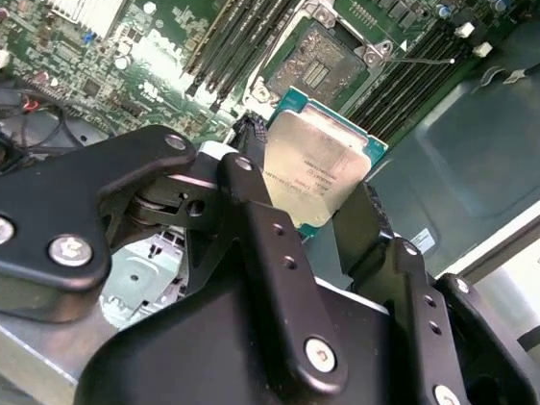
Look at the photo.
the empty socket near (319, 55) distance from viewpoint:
27.7 cm
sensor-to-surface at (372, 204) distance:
14.2 cm
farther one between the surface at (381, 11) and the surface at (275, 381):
The surface at (381, 11)
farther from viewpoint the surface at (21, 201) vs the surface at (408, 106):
The surface at (408, 106)
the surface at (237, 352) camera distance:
6.6 cm
